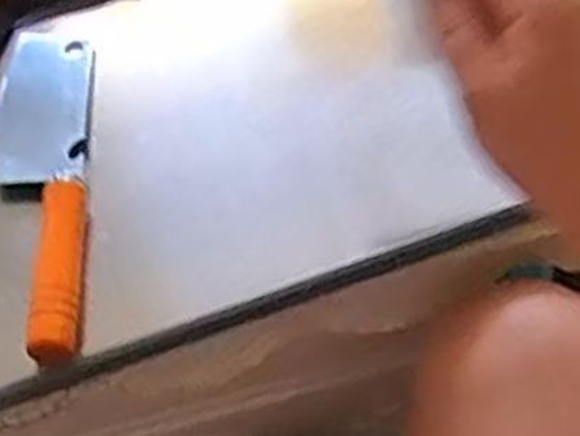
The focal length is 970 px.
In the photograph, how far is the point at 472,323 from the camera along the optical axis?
50.4cm

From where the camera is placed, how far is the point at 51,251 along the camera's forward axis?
472 millimetres

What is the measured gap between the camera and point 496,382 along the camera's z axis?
1.553 ft

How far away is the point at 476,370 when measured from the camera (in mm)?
481

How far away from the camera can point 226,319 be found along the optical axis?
1.608 ft

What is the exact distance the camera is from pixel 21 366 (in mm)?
463

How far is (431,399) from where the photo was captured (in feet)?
1.653

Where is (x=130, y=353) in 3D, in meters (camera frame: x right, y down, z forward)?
(-0.079, 0.067, 0.474)

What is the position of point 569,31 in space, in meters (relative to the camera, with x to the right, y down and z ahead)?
(0.105, -0.071, 0.378)

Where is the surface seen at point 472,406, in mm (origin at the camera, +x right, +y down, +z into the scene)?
(87, 91, 480)

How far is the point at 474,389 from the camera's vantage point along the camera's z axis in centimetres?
48.1

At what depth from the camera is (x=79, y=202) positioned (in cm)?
49.2
